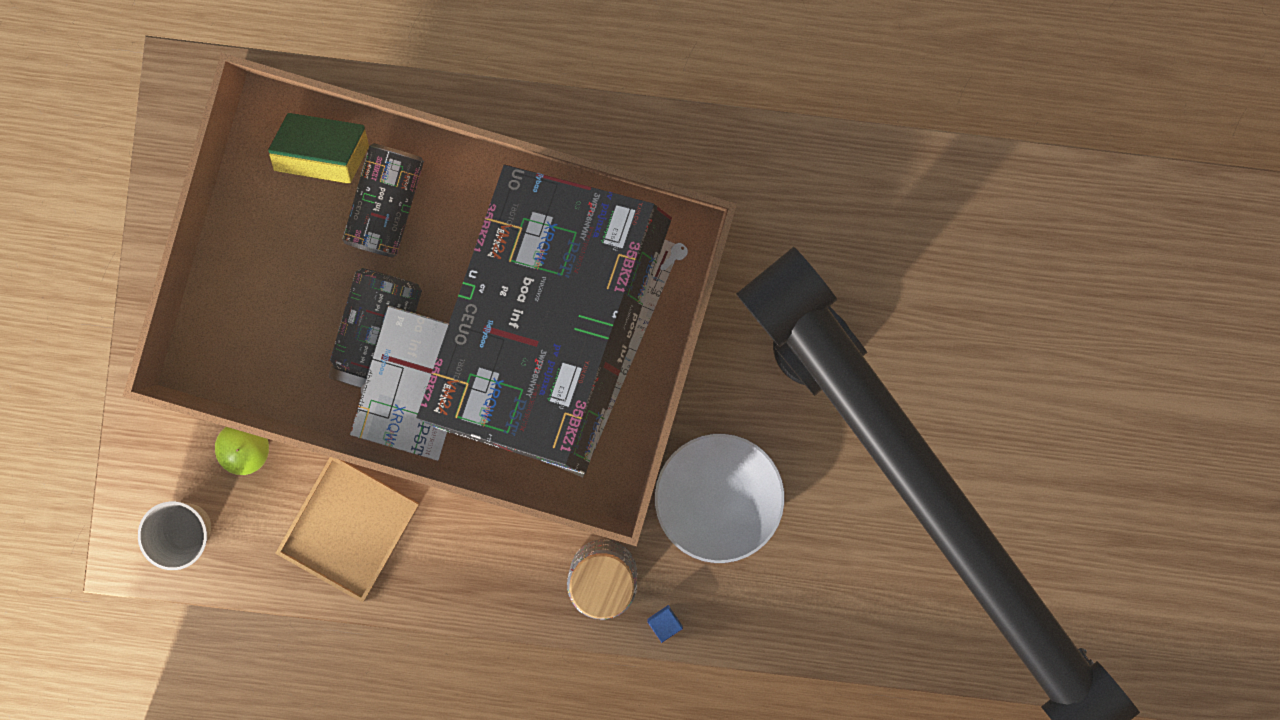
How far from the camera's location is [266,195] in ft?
10.418

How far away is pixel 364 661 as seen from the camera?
3804 mm

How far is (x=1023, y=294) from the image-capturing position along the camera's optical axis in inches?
125.27

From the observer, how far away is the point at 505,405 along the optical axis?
2.947 metres

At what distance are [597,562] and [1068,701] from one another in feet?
1.839

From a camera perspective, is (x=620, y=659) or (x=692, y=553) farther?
(x=620, y=659)

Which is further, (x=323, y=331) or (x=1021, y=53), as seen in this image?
(x=1021, y=53)

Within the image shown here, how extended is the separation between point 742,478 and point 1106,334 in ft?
1.518

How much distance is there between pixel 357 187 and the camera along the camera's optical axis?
3.135 m

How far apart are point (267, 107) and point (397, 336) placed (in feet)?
1.131

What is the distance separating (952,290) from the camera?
125.27 inches

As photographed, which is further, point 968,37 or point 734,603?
point 968,37

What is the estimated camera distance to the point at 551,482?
3.187m

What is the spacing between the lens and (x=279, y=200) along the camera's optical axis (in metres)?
3.176

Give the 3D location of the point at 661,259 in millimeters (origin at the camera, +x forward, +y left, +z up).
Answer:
(3178, -25, 119)

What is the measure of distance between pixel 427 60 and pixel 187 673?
92.8 centimetres

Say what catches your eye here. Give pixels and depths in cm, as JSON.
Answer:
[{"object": "key", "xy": [675, 255], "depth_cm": 317.4}, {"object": "sponge", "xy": [318, 147], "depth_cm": 310.2}]

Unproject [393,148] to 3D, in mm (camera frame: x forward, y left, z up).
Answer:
(3173, 290, 249)
